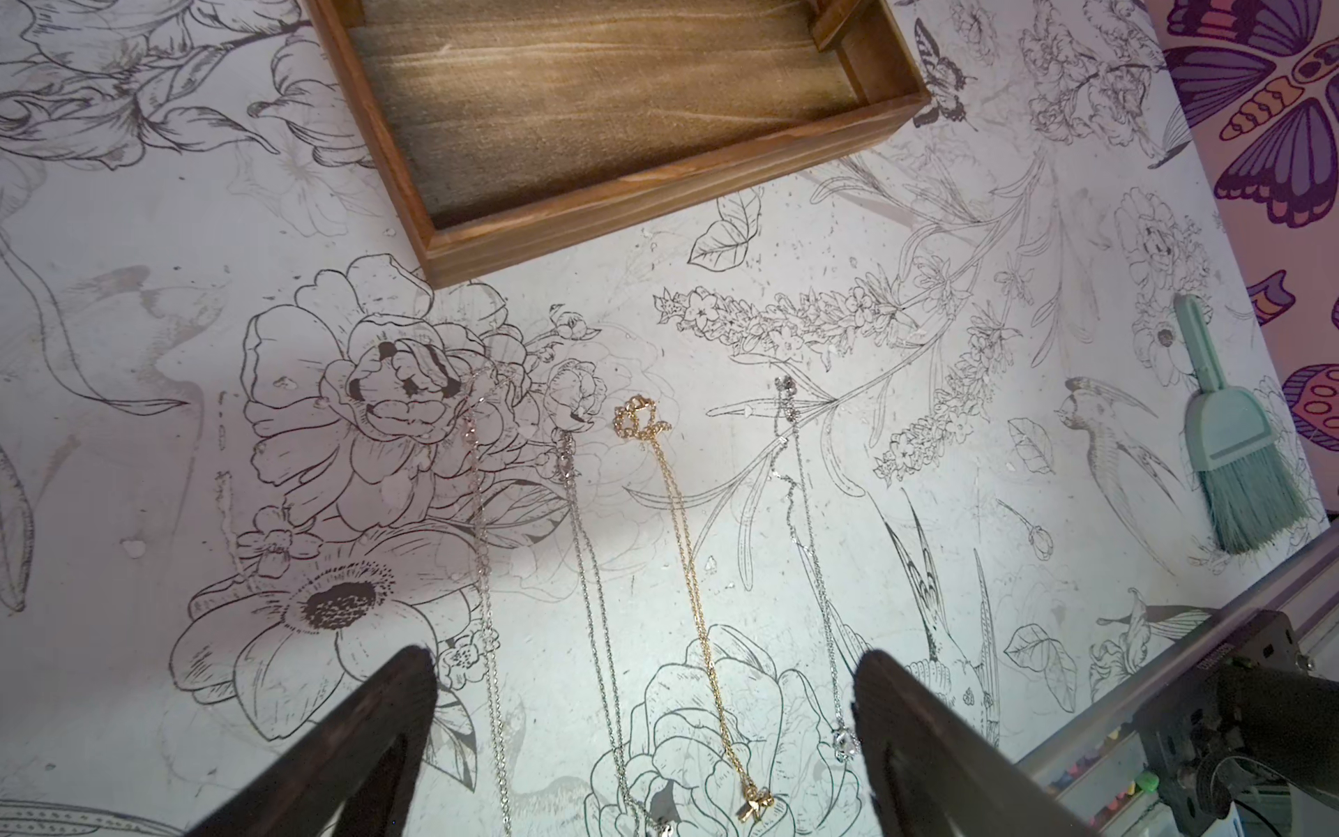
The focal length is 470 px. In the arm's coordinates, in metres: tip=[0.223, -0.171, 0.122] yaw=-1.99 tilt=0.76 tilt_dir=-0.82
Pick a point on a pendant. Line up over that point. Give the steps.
Pendant: pixel (844, 748)
Spot straight below the gripper: (555, 594)
Gap right in the image ≈ 0.144 m
Gap up in the image ≈ -0.076 m
Image right, in the arm's axes = (cos(yaw), sin(yaw)) = (cos(-1.99), sin(-1.99)) = (-0.407, -0.913)
Image up, in the arm's axes = (-sin(yaw), cos(yaw)) = (0.913, -0.407)
Move = gap right * image right + gap up * image up = 0.144 * (-0.407, -0.913) + (-0.076) * (0.913, -0.407) = (-0.128, -0.101) m
Goal = tip + move = (0.223, -0.171) + (-0.128, -0.101) = (0.095, -0.272) m
Length of the move = sqrt((-0.128)^2 + (-0.101)^2) = 0.163 m
Already lined up (within 0.02 m)? 0.163 >= 0.02, so no
